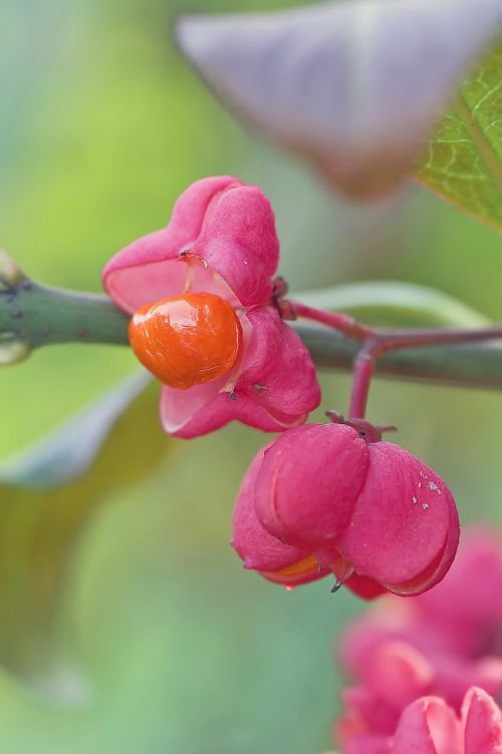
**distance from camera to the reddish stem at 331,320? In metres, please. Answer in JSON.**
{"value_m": 0.107}

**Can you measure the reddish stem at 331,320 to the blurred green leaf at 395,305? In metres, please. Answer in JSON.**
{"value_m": 0.025}

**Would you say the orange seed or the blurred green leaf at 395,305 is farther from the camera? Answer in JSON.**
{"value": "blurred green leaf"}

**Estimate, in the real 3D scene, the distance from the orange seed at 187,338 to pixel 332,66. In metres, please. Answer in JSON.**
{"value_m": 0.017}

